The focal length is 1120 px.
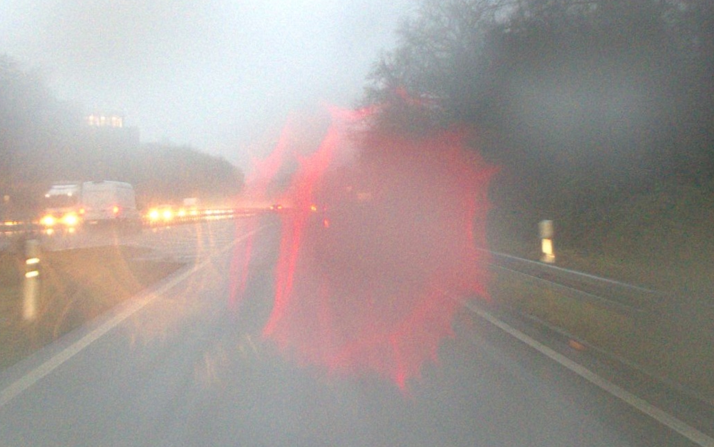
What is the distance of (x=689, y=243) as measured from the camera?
26.3m

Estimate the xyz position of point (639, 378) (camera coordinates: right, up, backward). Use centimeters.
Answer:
(264, -138, -1052)

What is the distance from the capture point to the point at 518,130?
15177 millimetres

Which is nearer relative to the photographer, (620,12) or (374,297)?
(374,297)

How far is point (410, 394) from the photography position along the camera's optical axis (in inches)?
365

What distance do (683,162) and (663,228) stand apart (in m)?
8.48

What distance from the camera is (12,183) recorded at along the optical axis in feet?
45.9

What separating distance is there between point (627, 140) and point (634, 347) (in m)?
27.1

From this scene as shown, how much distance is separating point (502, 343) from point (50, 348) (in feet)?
20.1

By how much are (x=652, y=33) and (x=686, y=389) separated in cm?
2564

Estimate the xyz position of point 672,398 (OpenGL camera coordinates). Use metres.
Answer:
(2.52, -1.33, -9.01)

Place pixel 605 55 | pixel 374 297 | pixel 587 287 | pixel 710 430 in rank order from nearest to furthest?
1. pixel 710 430
2. pixel 587 287
3. pixel 374 297
4. pixel 605 55

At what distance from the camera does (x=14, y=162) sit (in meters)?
13.9

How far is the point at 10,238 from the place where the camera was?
1400cm

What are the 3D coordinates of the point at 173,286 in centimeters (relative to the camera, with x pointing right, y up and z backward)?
(-343, -111, -2073)

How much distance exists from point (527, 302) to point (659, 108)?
2291 cm

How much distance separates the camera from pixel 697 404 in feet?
29.8

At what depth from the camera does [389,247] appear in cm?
2713

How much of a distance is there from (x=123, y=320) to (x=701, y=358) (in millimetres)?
7470

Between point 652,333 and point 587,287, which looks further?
point 587,287

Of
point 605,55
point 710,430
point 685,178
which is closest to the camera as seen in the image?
point 710,430

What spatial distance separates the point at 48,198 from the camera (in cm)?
1421

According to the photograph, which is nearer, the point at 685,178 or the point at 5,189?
the point at 5,189
